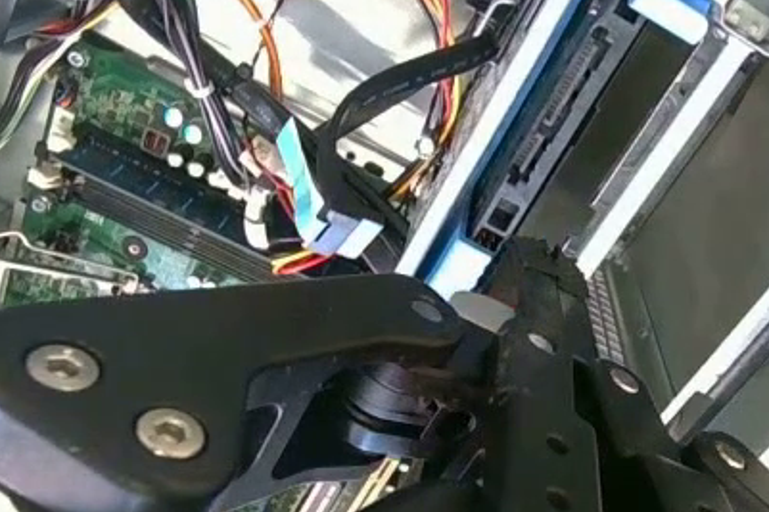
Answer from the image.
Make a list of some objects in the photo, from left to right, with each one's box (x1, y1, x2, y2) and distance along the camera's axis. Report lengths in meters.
green motherboard: [2, 190, 242, 305]; 0.343 m
green motherboard: [56, 38, 211, 169]; 0.314 m
blue drive bracket: [276, 119, 382, 259]; 0.166 m
black cable bundle: [315, 36, 497, 234]; 0.200 m

